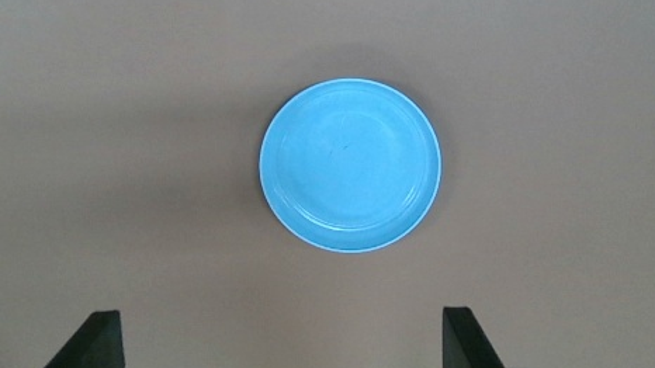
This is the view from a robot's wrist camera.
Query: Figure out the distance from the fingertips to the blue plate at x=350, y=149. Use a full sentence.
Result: The straight-line distance between the gripper tips and the blue plate is 45 cm.
